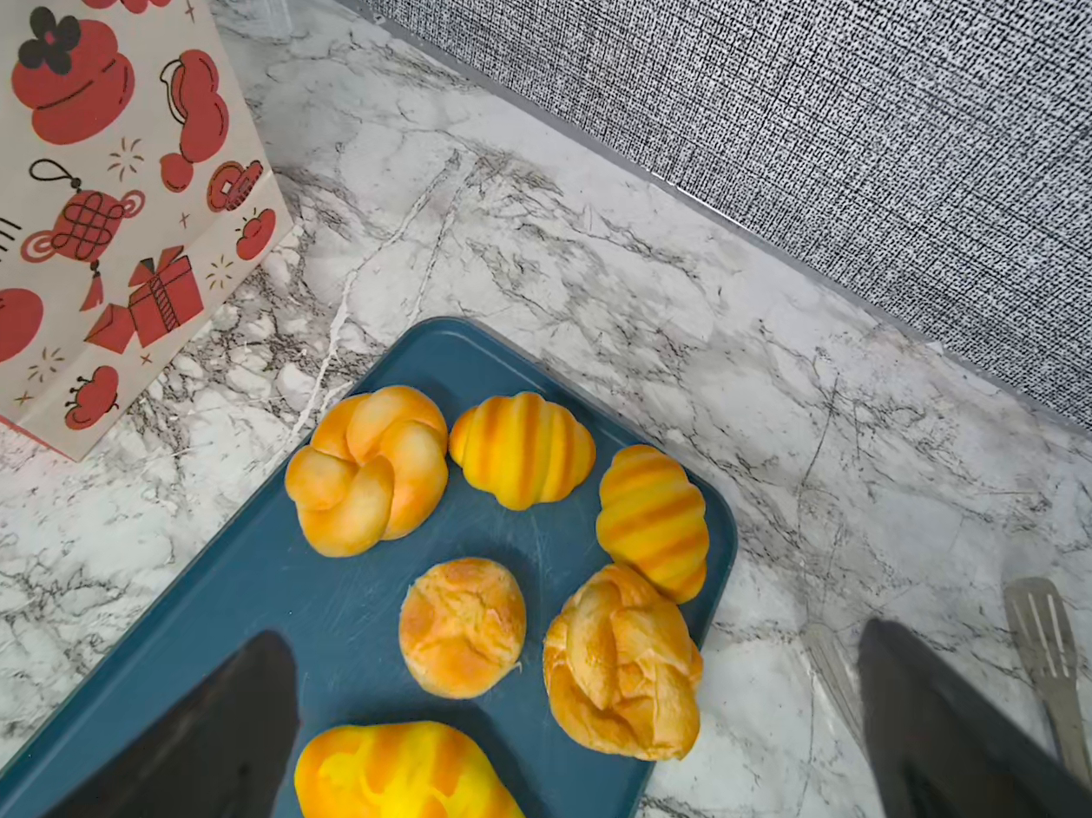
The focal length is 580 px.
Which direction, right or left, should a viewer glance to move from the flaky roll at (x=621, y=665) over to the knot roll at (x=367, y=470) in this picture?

left

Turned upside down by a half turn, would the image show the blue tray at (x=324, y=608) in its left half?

no

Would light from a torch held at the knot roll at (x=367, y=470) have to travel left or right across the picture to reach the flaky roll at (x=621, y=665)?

right

